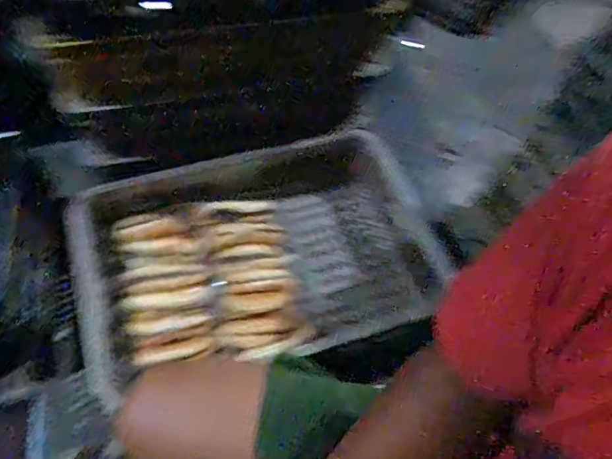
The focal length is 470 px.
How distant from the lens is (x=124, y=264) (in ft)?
2.855

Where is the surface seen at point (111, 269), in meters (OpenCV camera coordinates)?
(-0.358, 0.074, 0.851)

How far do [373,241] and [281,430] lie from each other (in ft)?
1.811

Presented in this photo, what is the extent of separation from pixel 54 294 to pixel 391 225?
662 millimetres

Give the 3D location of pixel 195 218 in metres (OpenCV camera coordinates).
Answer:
(-0.217, -0.022, 0.923)

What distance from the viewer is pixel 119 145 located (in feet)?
3.022

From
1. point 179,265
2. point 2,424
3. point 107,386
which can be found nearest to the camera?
point 2,424

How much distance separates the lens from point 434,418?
1.444 ft

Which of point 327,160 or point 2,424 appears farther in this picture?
point 327,160

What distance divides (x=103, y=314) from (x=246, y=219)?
31.9 cm

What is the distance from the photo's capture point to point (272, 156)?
1.006m

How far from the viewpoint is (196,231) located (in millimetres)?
917

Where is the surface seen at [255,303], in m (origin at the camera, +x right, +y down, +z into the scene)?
(-0.093, 0.136, 0.865)

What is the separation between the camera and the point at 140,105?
2.904 feet

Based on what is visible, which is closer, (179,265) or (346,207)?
(179,265)

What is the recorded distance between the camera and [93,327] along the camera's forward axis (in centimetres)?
78.9

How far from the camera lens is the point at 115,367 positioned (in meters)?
0.769

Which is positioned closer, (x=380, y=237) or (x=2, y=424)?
(x=2, y=424)

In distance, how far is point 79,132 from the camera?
901 millimetres

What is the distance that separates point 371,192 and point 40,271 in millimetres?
676

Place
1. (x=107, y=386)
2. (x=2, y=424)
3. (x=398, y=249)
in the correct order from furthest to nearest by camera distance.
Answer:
(x=398, y=249)
(x=107, y=386)
(x=2, y=424)

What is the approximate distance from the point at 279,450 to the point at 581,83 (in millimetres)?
717

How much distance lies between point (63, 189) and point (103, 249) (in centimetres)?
15.4
